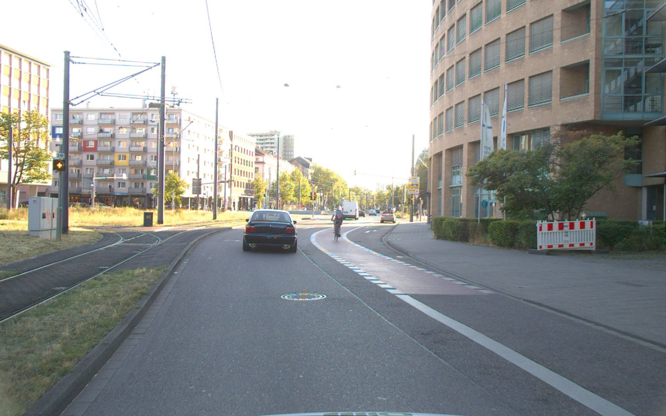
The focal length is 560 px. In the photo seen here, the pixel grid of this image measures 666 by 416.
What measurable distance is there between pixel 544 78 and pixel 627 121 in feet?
19.5

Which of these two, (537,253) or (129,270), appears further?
(537,253)

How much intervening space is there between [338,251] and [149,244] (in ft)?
22.2

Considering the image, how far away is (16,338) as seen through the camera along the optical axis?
587 centimetres

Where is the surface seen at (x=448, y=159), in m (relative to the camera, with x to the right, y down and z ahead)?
(10.17, -3.99, 51.78)

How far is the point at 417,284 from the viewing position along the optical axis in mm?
11207

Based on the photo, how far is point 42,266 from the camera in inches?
503

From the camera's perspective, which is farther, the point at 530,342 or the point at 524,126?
the point at 524,126

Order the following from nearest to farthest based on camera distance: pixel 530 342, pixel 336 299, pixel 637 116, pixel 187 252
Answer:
pixel 530 342 → pixel 336 299 → pixel 187 252 → pixel 637 116

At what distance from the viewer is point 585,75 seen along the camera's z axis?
36877 millimetres

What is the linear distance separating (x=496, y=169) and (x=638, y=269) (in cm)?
1002

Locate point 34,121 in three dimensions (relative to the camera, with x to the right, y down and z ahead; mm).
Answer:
(-42834, -11182, 78881)

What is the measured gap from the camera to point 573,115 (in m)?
34.9

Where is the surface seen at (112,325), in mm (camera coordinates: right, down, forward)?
(-2652, 1351, 6574)

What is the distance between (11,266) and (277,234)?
25.4 ft

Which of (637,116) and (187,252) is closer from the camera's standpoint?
(187,252)

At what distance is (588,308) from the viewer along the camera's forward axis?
28.3 ft

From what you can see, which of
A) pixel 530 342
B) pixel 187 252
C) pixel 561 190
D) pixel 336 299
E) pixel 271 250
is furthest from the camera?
pixel 561 190

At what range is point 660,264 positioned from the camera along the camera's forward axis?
50.6ft

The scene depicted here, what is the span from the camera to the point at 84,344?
562 cm

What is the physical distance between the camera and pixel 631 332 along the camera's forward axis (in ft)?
23.3

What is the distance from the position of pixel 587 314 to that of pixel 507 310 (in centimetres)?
112

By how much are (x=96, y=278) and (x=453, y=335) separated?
23.5ft
